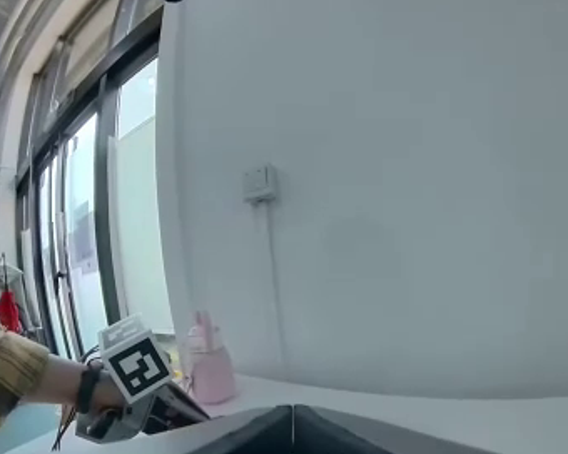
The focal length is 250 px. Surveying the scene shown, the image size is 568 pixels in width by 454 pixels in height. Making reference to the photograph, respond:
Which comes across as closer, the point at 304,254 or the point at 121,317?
the point at 304,254

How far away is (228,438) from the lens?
2.56 inches

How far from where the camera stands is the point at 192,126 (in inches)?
31.87

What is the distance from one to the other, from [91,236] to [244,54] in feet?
5.256

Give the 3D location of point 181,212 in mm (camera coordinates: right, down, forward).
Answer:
(-328, -52, 792)

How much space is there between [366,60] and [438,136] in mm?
266

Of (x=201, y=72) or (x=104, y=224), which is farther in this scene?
(x=104, y=224)

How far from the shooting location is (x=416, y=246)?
19.55 inches

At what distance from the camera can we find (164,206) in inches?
31.89

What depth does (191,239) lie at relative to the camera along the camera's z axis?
0.767 m

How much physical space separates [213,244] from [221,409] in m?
0.447

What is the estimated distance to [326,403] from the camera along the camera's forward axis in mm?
412

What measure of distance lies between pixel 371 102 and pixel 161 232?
0.722 meters

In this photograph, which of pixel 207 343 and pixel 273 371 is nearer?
pixel 207 343

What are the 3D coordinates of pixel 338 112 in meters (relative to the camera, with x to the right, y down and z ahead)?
(0.128, -0.283, 0.603)

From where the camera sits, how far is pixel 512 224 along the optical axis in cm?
41.8

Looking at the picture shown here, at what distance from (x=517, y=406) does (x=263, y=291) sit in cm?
60.7

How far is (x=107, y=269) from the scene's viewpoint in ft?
4.740

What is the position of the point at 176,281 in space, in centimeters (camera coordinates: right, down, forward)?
(-34.6, 16.3, 76.0)

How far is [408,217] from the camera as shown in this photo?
51.0 centimetres

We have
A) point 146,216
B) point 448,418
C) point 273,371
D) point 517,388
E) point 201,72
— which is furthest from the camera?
point 146,216

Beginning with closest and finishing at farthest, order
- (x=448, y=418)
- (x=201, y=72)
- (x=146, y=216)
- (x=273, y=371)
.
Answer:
(x=448, y=418) < (x=273, y=371) < (x=201, y=72) < (x=146, y=216)

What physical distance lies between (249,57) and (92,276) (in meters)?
1.716
